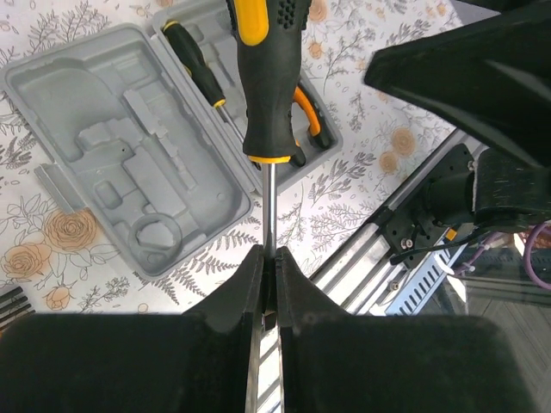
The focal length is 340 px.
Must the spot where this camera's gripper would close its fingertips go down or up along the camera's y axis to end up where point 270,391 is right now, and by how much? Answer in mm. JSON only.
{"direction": "down", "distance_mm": 162}

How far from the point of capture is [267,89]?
96mm

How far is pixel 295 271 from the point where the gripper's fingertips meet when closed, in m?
0.040

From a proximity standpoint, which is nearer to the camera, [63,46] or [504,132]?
[504,132]

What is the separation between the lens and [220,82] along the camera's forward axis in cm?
32.4

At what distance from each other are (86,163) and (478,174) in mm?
380

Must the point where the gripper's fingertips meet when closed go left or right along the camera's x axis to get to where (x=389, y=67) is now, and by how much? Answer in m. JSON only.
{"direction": "right", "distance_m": 0.043}

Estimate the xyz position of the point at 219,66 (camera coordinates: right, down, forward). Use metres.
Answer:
(-0.057, -0.141, 0.326)

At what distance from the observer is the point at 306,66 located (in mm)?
389

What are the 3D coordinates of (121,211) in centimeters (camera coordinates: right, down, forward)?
(-13.3, 0.0, 28.4)

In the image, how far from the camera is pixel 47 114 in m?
0.273

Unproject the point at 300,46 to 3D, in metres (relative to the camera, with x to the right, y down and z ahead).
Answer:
(0.007, -0.047, 0.096)

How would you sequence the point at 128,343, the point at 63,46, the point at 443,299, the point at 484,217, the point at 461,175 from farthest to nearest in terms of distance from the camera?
1. the point at 443,299
2. the point at 461,175
3. the point at 484,217
4. the point at 63,46
5. the point at 128,343

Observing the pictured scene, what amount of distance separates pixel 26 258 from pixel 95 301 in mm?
63

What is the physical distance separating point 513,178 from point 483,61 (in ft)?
0.868

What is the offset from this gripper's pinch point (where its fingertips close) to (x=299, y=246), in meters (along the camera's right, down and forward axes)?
(0.027, 0.020, 0.212)

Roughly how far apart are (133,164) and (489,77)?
0.856 ft

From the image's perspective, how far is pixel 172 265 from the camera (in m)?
0.285

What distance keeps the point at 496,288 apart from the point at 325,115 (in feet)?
2.653

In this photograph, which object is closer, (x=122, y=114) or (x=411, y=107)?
(x=122, y=114)

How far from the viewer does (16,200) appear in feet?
0.864

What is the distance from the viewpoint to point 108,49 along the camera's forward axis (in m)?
0.285

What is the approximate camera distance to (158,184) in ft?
0.960

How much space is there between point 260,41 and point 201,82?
0.242 m

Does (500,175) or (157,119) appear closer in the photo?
(157,119)

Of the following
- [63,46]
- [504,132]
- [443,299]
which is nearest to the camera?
[504,132]

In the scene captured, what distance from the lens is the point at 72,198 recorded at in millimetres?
250
